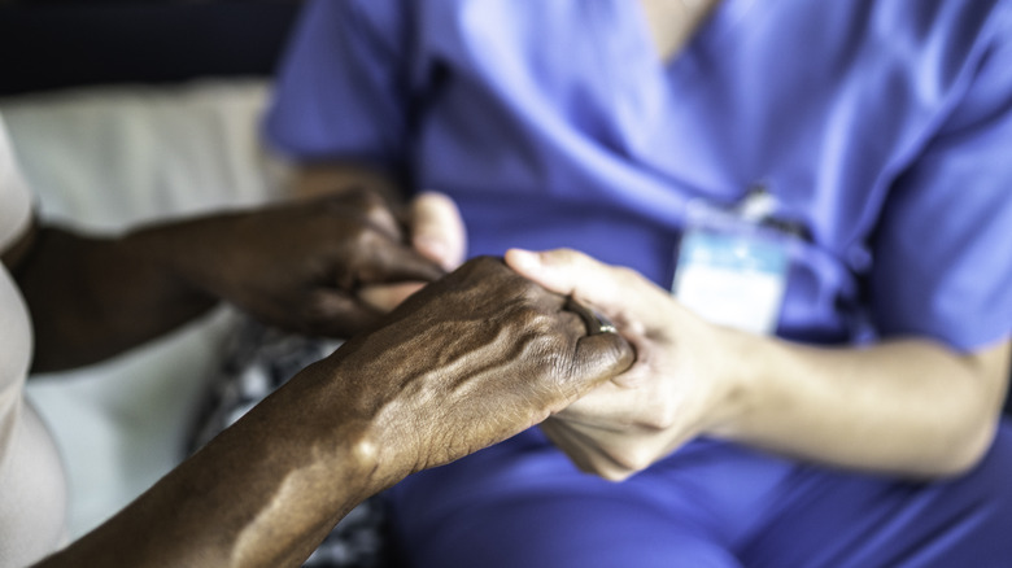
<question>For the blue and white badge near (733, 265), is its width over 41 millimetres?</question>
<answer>yes</answer>
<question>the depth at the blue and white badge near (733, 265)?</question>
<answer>About 738 millimetres.</answer>
